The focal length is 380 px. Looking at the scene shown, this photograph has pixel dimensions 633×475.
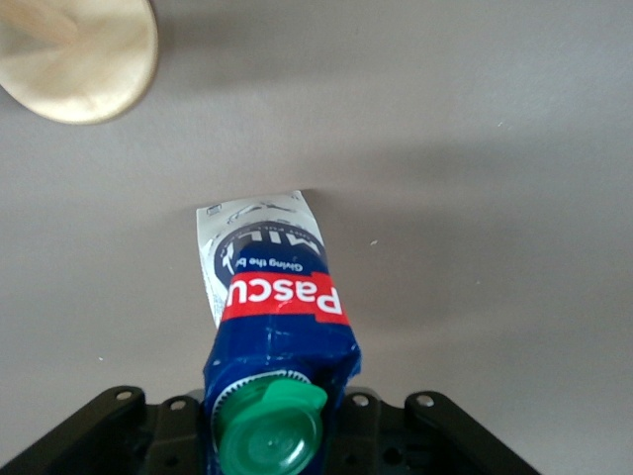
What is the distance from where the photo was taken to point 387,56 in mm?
290

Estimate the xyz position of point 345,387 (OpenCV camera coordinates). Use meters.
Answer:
(0.008, 0.043, 0.113)

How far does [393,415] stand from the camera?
0.362 feet

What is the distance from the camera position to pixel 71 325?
339mm

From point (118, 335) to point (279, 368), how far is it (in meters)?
0.297

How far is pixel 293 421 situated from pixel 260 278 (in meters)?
0.052

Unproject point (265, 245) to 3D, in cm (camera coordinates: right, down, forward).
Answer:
(-2.3, 0.2, 16.1)

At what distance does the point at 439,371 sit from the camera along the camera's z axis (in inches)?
14.22

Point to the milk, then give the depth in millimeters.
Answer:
[272,297], 127 millimeters

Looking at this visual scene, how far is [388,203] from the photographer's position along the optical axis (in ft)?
1.045

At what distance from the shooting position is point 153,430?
0.102m

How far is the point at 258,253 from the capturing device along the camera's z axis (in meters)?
0.153

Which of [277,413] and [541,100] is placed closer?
[277,413]

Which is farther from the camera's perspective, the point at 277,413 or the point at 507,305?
the point at 507,305

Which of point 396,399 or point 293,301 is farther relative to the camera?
point 396,399

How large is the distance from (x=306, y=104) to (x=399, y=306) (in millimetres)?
189

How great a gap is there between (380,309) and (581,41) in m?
0.264

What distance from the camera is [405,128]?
0.303m
